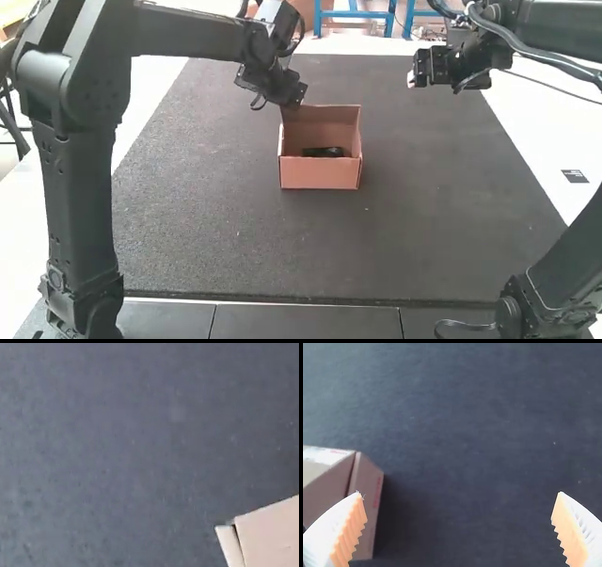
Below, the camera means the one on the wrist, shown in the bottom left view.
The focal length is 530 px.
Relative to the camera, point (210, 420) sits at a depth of 28.7 cm.
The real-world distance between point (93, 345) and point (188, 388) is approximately 6.8 cm.
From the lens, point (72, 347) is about 32.2 cm away.
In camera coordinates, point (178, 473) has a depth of 28.4 cm.
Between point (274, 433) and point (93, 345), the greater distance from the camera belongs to point (93, 345).
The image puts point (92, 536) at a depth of 28.6 cm.
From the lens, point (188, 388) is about 29.5 cm away.
